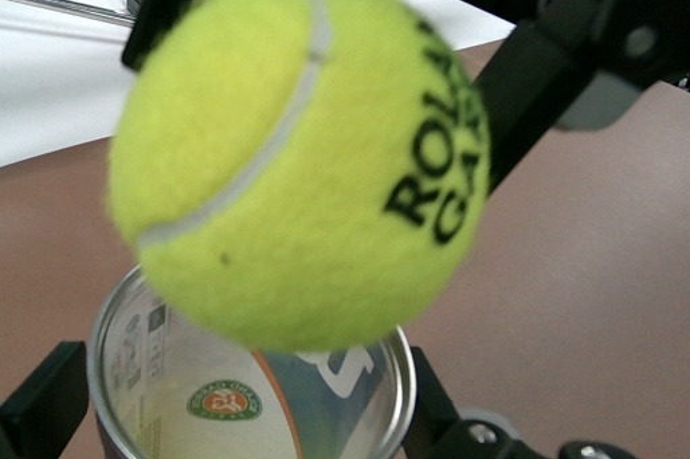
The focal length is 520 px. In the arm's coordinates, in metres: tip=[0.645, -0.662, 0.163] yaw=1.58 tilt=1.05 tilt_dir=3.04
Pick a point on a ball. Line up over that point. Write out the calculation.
Ball: pixel (297, 153)
Spot straight below the gripper: (227, 434)
Error right in the picture ≈ -0.004 m
Error up in the picture ≈ -0.031 m (as if seen from straight overhead; perspective puts the point's pixel above the landing spot)
Picture right, in the arm's axes = (cos(yaw), sin(yaw)) = (cos(1.58), sin(1.58)) = (-0.009, 1.000)
Picture up, in the arm's axes = (-sin(yaw), cos(yaw)) = (-1.000, -0.009)
Move = error right · picture right + error up · picture up = -0.004 · (-0.009, 1.000) + (-0.031) · (-1.000, -0.009) = (0.031, -0.004) m
Goal = tip + move = (0.645, -0.662) + (0.031, -0.004) = (0.676, -0.666) m
Length of the move = √(0.031² + (-0.004)²) = 0.031 m
Lined up before moving (within 0.02 m)? 0.031 ≥ 0.02, so no
